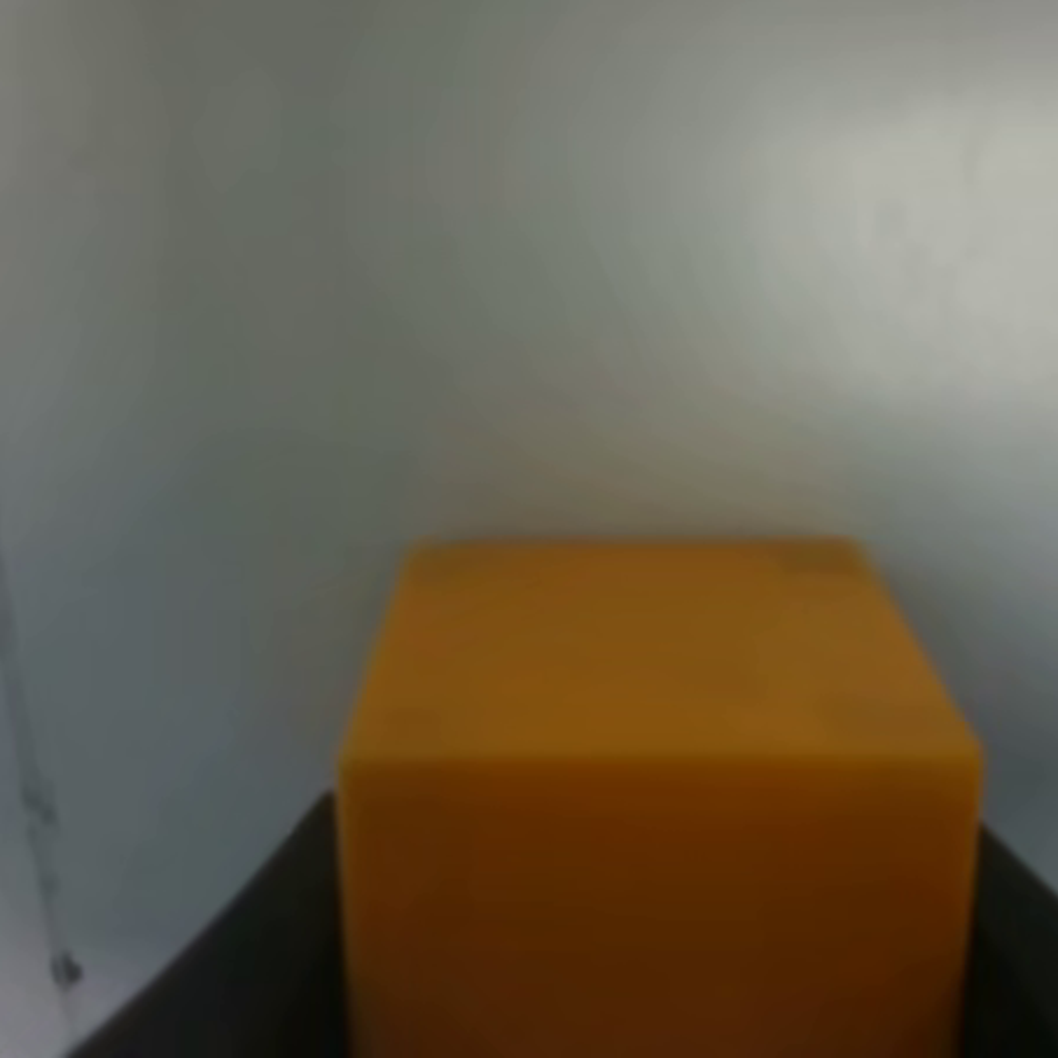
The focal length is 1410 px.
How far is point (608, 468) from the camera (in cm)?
12.5
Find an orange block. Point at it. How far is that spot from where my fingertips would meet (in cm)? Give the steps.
Where the fingertips would meet: at (642, 851), depth ≈ 12.4 cm
Orange block: at (662, 799), depth ≈ 8.9 cm
Ahead = object depth − fingertip depth = 8.9 − 12.4 = -3.5 cm
Right of the fingertips ≈ 0.0 cm
Down from the fingertips ≈ -1.2 cm
Total distance = √(ahead² + right² + down²) = √((-3.5)² + 0.0² + (-1.2)²) = 3.7 cm
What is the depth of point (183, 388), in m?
0.125
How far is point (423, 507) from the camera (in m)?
0.127
